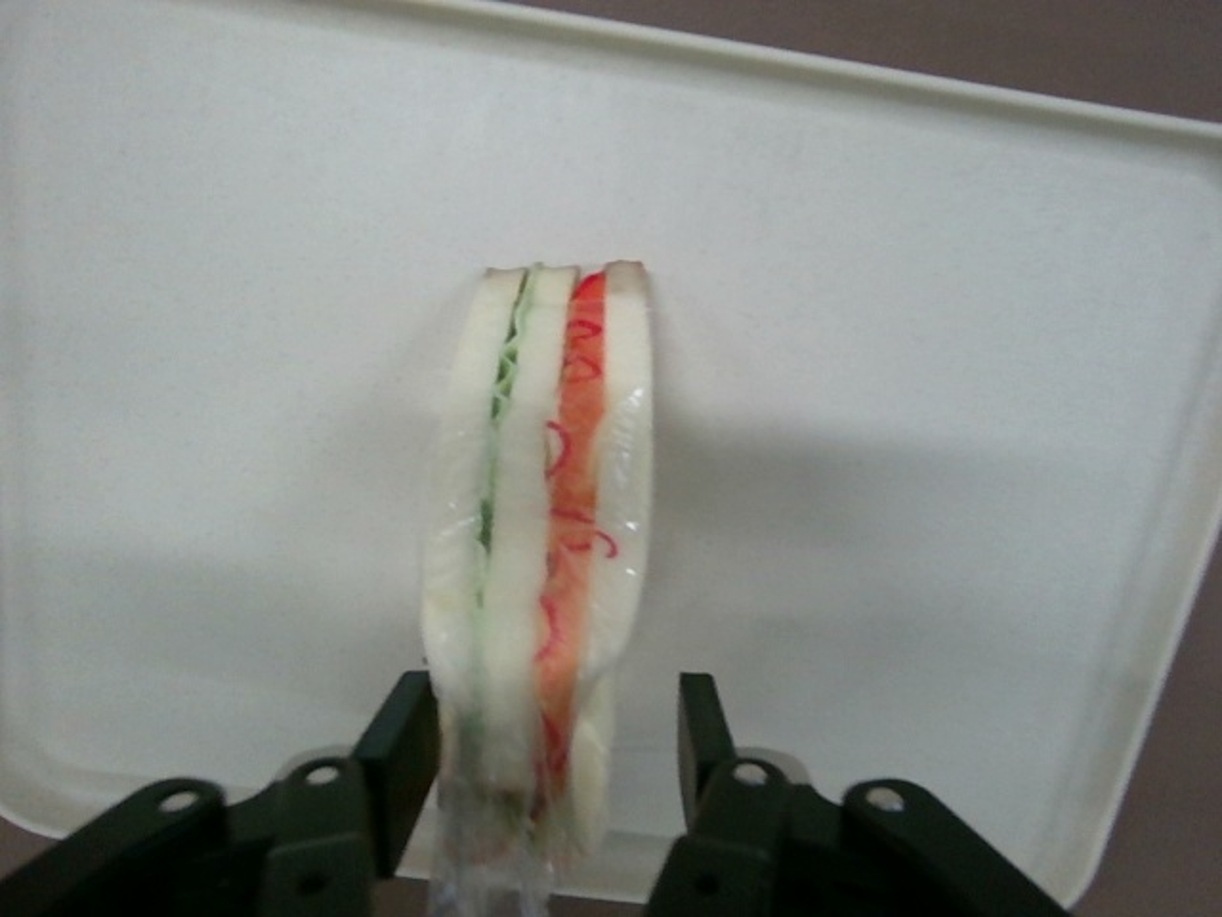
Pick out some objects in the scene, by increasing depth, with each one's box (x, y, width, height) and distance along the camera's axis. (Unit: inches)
- wrapped sandwich: [422, 262, 229, 653]; 6.6 in
- white plastic tray: [0, 0, 1222, 902]; 8.7 in

